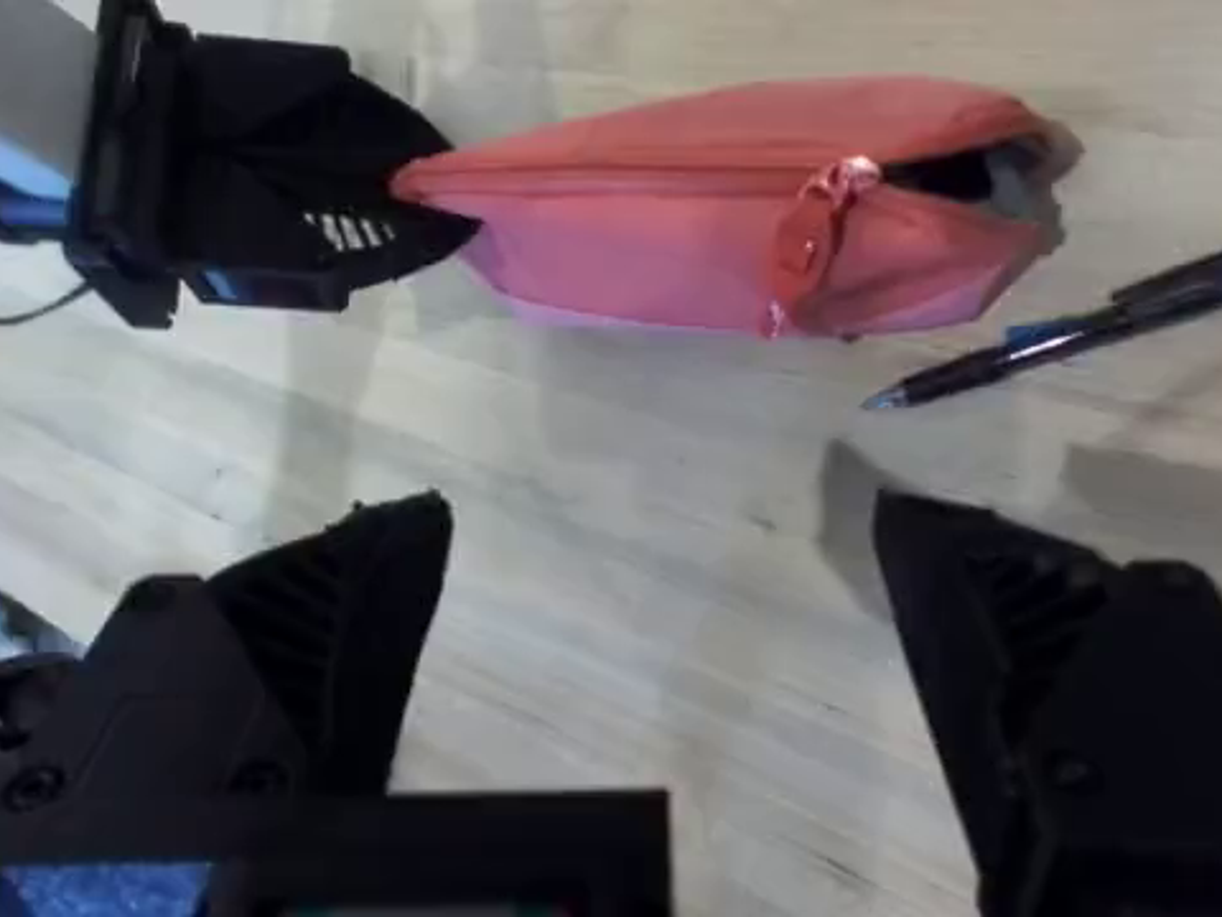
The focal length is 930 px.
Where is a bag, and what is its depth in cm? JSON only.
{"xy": [772, 207], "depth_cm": 27.9}
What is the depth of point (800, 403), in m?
0.366
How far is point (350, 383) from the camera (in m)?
0.493
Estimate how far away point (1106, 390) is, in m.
0.311
